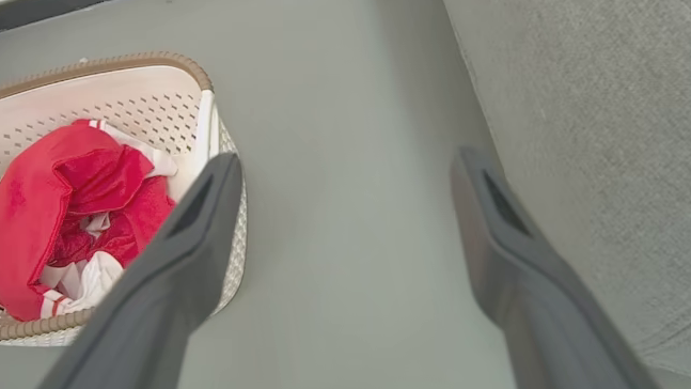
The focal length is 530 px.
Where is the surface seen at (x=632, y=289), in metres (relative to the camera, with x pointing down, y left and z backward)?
(0.043, -0.131, -0.251)

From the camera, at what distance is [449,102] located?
0.558 meters

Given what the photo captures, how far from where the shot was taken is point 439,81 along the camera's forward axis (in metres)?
0.571

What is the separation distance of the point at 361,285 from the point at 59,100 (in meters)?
0.334

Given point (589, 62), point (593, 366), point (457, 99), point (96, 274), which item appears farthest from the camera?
point (457, 99)

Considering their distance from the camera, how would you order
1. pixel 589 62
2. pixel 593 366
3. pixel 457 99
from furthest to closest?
pixel 457 99 > pixel 589 62 > pixel 593 366

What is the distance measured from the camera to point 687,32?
18.2 centimetres

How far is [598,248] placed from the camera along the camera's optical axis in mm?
256

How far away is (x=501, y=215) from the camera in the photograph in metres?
0.091

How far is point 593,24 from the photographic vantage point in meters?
0.214

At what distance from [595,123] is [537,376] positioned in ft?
0.596

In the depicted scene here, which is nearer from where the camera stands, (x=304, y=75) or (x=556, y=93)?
(x=556, y=93)

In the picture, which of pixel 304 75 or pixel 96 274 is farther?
pixel 304 75

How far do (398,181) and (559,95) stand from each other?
29.3 cm

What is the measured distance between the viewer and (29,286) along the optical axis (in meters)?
0.419

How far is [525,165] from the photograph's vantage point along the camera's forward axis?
0.307 meters

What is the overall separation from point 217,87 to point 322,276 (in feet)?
0.891

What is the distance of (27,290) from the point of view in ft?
1.377

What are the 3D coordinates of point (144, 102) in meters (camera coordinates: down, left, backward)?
(-0.089, 0.192, -0.490)

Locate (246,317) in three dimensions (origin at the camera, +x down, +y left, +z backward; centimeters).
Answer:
(11.3, 9.2, -49.6)

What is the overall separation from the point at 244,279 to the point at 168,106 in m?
0.182

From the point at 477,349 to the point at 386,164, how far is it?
0.632 feet

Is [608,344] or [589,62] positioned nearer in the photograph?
[608,344]
